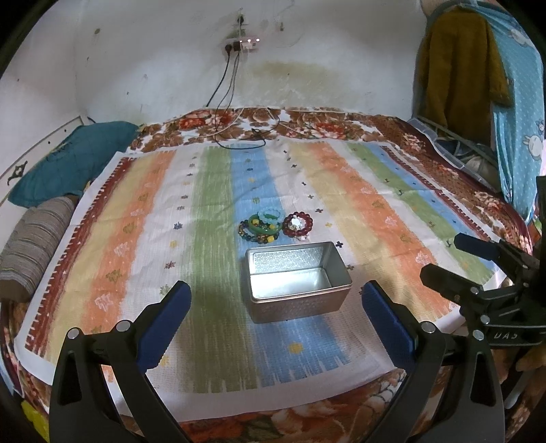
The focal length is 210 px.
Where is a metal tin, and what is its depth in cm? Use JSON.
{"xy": [290, 280], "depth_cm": 34.1}
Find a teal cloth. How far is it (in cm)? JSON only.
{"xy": [109, 140], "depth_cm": 62.9}
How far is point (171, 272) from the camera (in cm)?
33.1
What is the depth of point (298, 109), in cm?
99.0
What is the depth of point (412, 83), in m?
0.942
